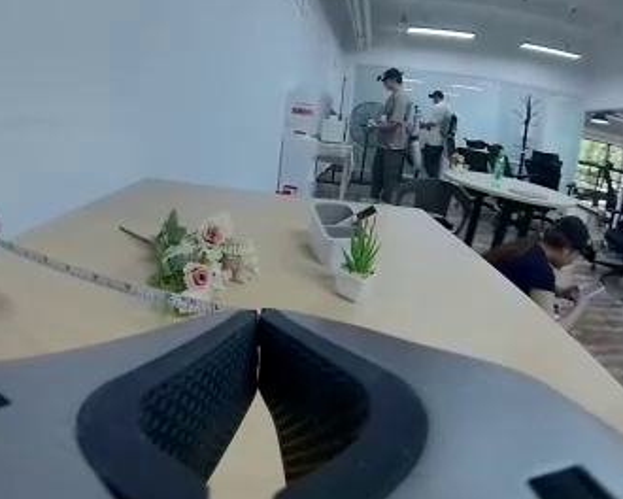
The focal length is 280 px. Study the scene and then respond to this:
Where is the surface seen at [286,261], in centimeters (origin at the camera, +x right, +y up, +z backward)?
(-4.7, -2.4, -54.9)

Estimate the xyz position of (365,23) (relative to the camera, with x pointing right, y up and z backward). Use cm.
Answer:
(101.1, 345.7, -361.4)

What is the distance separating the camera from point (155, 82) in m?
0.840

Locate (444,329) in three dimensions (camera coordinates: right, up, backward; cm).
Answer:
(19.4, -12.2, -42.2)

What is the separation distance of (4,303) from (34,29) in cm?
67.3

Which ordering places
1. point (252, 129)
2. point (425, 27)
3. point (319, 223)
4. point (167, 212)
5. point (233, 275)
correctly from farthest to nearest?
point (425, 27), point (252, 129), point (167, 212), point (319, 223), point (233, 275)

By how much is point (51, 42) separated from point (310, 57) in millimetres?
2997

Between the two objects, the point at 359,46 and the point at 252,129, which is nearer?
the point at 252,129

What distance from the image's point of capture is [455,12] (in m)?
3.534

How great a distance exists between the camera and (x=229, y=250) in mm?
428

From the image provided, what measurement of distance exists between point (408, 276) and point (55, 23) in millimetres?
1050

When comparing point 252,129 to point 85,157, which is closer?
point 85,157

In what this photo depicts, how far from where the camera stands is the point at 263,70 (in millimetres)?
1735

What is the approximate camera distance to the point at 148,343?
0.276 feet

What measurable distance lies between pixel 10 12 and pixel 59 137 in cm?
36.2

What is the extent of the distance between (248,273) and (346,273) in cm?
15.8

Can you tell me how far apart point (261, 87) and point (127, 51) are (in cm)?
126.9

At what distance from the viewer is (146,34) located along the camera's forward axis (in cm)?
70.3

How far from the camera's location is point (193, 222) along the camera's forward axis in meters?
0.642

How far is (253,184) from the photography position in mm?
2073

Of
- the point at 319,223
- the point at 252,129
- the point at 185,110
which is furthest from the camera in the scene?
the point at 252,129

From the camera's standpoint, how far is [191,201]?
76.8 centimetres

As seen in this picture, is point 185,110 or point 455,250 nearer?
point 455,250
